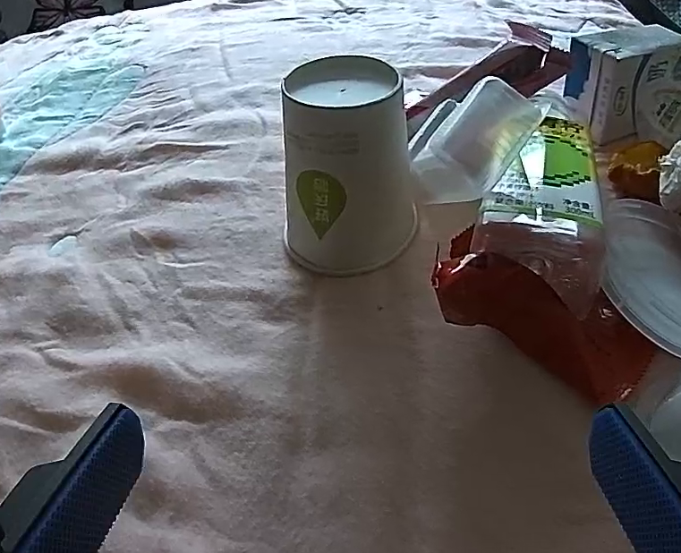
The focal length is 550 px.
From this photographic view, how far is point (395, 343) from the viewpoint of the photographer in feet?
0.758

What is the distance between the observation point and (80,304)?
25.7cm

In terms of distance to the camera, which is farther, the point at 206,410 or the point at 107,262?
the point at 107,262

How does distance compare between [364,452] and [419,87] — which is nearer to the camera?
[364,452]

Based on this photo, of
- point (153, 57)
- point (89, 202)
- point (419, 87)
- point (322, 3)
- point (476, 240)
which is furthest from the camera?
point (322, 3)

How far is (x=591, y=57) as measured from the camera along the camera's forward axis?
30.0 cm

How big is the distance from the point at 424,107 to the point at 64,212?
23.1cm

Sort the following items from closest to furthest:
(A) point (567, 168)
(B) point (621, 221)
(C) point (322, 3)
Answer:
1. (A) point (567, 168)
2. (B) point (621, 221)
3. (C) point (322, 3)

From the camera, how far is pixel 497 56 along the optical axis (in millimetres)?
284

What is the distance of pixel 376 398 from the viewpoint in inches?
8.37

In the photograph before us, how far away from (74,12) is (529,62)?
117.1cm

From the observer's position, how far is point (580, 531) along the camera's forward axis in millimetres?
166

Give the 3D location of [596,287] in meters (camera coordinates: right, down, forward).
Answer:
(0.101, 0.005, 0.202)

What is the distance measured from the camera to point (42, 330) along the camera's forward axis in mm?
247

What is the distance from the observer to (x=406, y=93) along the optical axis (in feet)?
1.259

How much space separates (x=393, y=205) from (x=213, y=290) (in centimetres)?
9.4

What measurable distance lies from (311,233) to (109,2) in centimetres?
116.1

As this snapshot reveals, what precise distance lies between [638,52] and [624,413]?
0.950 feet

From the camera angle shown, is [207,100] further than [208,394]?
Yes

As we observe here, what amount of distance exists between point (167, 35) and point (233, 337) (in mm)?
408

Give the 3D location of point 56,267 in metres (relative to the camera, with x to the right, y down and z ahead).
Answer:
(-0.159, -0.004, 0.279)

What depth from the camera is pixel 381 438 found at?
0.200 m

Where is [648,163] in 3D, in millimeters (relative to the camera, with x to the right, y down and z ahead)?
(181, -66, 284)
